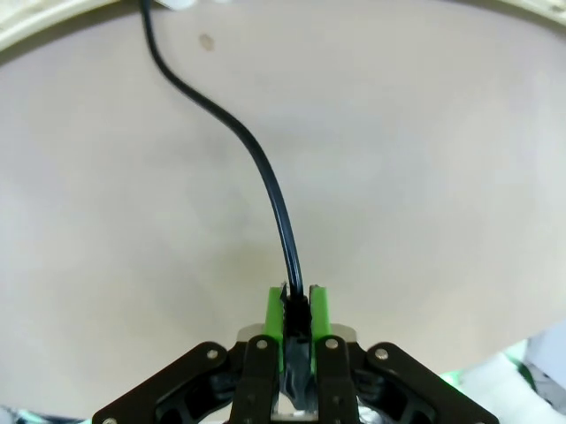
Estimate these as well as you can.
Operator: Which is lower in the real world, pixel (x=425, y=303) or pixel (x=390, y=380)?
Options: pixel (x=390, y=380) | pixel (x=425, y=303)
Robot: pixel (x=425, y=303)
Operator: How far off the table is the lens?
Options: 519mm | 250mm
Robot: 250mm
